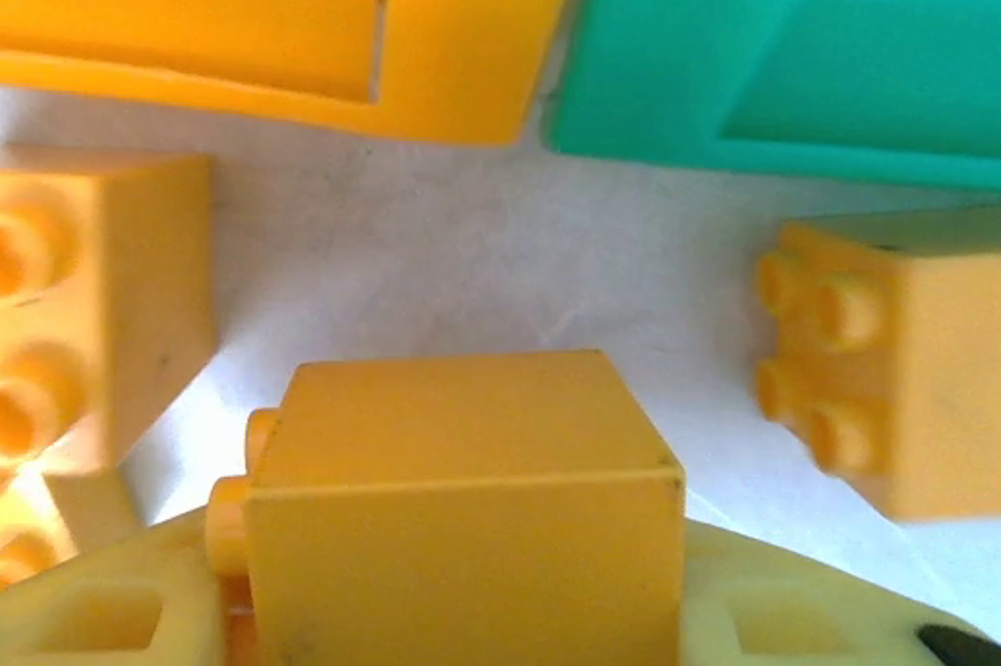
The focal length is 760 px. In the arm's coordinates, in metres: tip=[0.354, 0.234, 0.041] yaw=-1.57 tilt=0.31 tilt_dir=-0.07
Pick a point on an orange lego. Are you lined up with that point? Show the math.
Orange lego: pixel (911, 371)
Where the gripper would land: (443, 549)
Gap right in the picture ~ 0.052 m
Gap up in the picture ~ 0.023 m
Picture right, in the arm's axes = (cos(yaw), sin(yaw)) = (cos(-1.57), sin(-1.57)) = (0.001, -1.000)
Picture up, in the arm's axes = (-sin(yaw), cos(yaw)) = (1.000, 0.001)
Move = gap right * picture right + gap up * picture up = 0.052 * (0.001, -1.000) + 0.023 * (1.000, 0.001) = (0.023, -0.052) m
Goal = tip + move = (0.354, 0.234) + (0.023, -0.052) = (0.377, 0.182) m
Length of the move = sqrt(0.023**2 + (-0.052)**2) = 0.057 m
Lined up (within 0.02 m)? 0.057 >= 0.02, so no
